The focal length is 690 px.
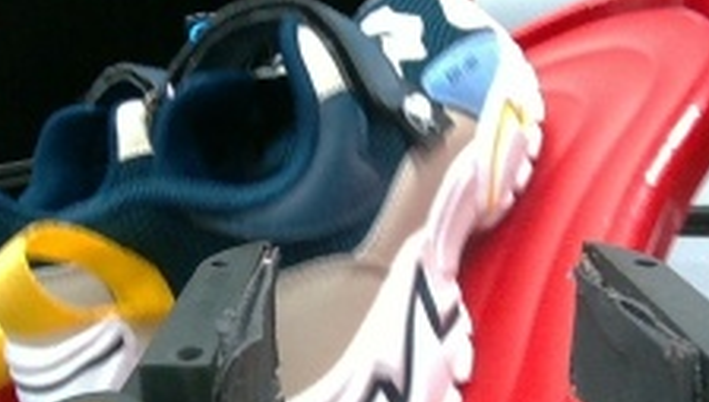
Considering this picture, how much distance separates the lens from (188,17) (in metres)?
1.417

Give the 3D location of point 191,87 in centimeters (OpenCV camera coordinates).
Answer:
(-4.9, -3.4, 21.2)

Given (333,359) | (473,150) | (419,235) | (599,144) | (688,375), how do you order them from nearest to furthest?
1. (688,375)
2. (333,359)
3. (419,235)
4. (473,150)
5. (599,144)

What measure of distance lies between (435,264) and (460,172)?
0.099 ft

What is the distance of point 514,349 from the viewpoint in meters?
0.194

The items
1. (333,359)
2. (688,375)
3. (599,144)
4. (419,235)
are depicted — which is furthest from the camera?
(599,144)

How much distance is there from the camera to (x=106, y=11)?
129.2cm

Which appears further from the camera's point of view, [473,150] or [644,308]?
[473,150]

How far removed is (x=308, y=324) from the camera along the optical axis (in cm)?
17.8

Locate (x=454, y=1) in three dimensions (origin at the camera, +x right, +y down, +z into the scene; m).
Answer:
(0.038, -0.076, 0.268)

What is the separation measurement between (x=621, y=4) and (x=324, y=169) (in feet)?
0.651

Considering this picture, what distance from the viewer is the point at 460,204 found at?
0.677 ft

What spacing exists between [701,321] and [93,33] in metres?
1.343

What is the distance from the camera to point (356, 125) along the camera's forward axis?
18.5cm

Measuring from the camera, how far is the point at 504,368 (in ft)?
0.624

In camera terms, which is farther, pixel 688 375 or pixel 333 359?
pixel 333 359

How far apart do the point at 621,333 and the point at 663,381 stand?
11mm

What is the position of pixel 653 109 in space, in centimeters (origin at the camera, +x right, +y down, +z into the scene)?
(10.6, -3.2, 24.4)

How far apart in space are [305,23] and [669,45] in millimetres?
157

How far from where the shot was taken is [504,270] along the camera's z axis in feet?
0.735

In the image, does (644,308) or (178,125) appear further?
(178,125)

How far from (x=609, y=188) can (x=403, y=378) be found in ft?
0.319

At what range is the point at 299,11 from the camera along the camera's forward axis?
0.658 feet
